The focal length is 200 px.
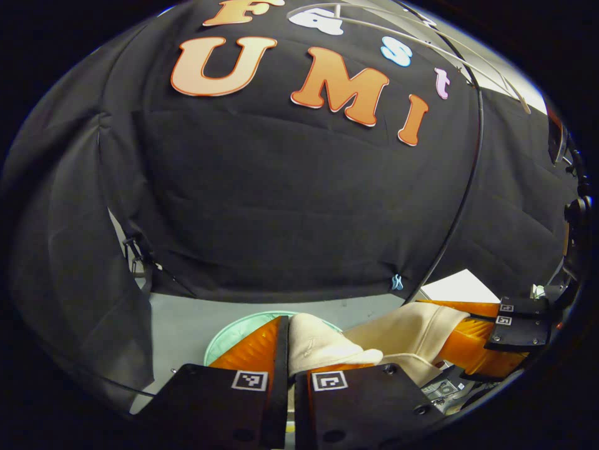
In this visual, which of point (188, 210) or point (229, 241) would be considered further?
point (229, 241)

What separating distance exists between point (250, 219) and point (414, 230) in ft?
2.478

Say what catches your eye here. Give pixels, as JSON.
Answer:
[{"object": "green hamper", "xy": [233, 332]}, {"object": "cream garment", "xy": [411, 334]}]

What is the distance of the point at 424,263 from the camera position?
0.921 m

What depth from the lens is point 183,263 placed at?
81.1cm

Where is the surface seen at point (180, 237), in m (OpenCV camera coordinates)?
(-0.496, 0.056, 0.724)

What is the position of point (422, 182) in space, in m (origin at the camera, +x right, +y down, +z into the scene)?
(0.529, -0.209, 0.722)

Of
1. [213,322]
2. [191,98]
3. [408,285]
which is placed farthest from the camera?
[408,285]

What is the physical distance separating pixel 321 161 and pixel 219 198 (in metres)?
0.371

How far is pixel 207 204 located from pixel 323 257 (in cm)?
58.2

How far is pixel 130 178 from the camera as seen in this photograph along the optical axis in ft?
1.628

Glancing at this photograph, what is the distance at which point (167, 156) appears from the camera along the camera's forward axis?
509 mm

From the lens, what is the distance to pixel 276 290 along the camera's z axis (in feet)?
3.449

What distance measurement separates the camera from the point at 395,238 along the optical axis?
0.911 metres

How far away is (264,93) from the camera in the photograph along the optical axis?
46.0 centimetres

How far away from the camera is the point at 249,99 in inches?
18.20

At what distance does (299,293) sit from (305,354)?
42.28 inches

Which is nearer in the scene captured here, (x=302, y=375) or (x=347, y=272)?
(x=302, y=375)
